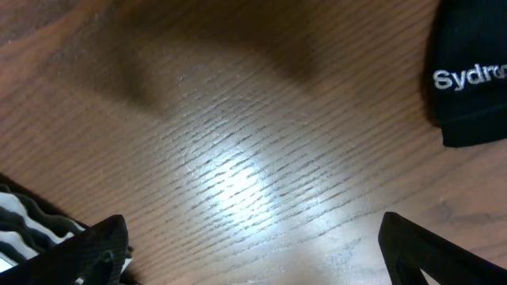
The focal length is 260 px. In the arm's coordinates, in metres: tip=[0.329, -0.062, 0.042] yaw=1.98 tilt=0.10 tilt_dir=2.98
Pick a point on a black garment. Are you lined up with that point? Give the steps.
Black garment: pixel (467, 62)
Spot straight below the gripper: (246, 170)
Offset right in the image ~ 0.101 m
Offset up in the image ~ 0.061 m
Image right, in the arm's axes = (cos(yaw), sin(yaw)) = (cos(1.98), sin(1.98)) = (-0.398, 0.917)
Image up, in the arm's axes = (-sin(yaw), cos(yaw)) = (-0.917, -0.398)
Move = offset right * image right + offset up * image up = 0.101 * (-0.398, 0.917) + 0.061 * (-0.917, -0.398) = (-0.096, 0.068) m
New position = tip + move = (0.329, -0.062) + (-0.096, 0.068) = (0.233, 0.006) m
Length of the move = sqrt((-0.096)**2 + 0.068**2) = 0.118 m
Lined up (within 0.02 m)? 0.118 >= 0.02, so no
